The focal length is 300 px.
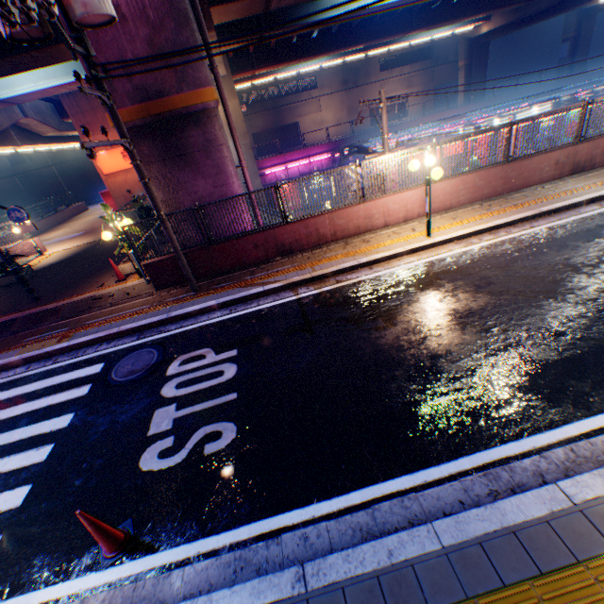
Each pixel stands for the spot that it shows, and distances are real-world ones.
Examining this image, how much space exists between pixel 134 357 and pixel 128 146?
5024 mm

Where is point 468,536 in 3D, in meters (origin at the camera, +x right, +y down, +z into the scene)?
(1.63, 2.29, 2.96)

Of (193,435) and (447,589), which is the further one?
(193,435)

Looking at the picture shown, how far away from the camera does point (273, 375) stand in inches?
227

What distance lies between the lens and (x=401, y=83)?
4659 centimetres

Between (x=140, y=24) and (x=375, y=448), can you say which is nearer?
(x=375, y=448)

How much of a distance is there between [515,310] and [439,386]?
8.29 ft

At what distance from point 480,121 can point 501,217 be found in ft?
55.5

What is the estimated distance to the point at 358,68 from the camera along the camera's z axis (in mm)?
44469

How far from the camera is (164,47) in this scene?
27.2 ft

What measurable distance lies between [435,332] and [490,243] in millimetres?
4221

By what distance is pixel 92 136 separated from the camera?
22.9 meters

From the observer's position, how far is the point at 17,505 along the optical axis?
461 cm

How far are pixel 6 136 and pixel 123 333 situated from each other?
895 inches

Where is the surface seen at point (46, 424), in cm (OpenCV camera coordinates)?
(-509, 243, 602)

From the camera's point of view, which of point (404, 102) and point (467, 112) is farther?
point (404, 102)

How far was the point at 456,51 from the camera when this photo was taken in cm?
4556

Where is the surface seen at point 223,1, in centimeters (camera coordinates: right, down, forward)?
(-289, -1104, 1109)

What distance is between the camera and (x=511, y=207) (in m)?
9.45

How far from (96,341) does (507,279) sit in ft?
34.2

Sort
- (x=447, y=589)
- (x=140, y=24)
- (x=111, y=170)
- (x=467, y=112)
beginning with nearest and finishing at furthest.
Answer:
(x=447, y=589), (x=140, y=24), (x=111, y=170), (x=467, y=112)

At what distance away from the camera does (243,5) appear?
11547mm

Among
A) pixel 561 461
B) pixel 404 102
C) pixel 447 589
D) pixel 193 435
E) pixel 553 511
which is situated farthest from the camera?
pixel 404 102
